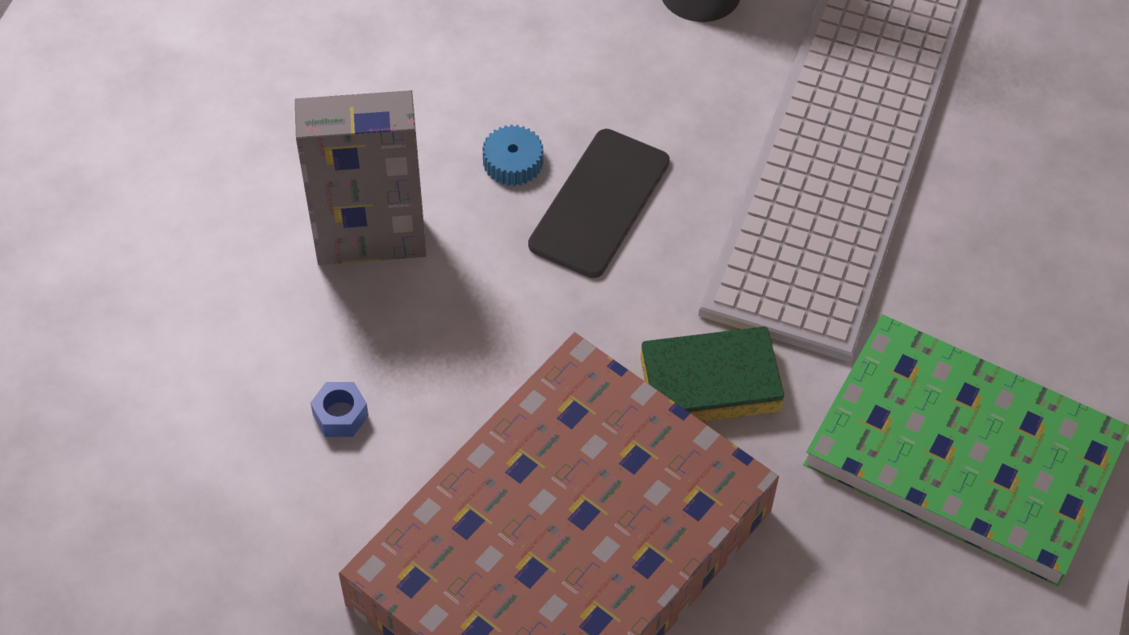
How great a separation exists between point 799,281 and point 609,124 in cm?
23.4

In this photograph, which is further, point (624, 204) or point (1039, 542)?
point (624, 204)

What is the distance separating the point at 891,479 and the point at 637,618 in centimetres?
24.3

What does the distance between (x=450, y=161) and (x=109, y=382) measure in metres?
0.348

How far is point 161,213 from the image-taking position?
1.627 meters

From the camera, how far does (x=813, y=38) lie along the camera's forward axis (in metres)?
1.722

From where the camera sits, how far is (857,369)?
1.526m

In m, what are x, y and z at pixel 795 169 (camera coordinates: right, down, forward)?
(0.198, -0.127, 1.640)

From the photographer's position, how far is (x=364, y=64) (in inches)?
67.64

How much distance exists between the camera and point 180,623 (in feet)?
4.681

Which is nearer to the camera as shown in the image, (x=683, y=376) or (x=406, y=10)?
(x=683, y=376)

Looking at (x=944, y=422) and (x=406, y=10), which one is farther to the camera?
(x=406, y=10)

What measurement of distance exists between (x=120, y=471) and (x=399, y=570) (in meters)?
0.259

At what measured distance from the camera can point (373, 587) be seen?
1379 millimetres

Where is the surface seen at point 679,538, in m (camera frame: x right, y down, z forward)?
(0.084, 0.162, 1.402)

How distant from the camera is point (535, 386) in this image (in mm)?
1471

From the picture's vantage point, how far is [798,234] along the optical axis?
1.603 meters
